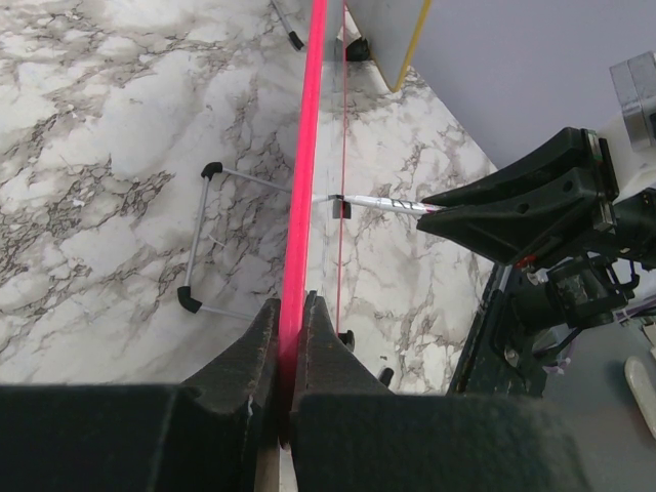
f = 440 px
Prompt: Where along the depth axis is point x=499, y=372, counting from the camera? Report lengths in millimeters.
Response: Somewhere near 577 millimeters.

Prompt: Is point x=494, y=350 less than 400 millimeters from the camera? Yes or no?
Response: No

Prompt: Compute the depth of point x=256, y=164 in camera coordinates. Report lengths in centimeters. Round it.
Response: 48 centimeters from the camera.

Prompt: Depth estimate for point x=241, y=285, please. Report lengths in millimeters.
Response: Around 407 millimeters.

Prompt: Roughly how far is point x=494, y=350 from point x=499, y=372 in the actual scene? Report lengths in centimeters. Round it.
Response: Estimated: 3 centimeters.

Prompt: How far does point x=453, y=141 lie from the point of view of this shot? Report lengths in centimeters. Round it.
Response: 78 centimeters.

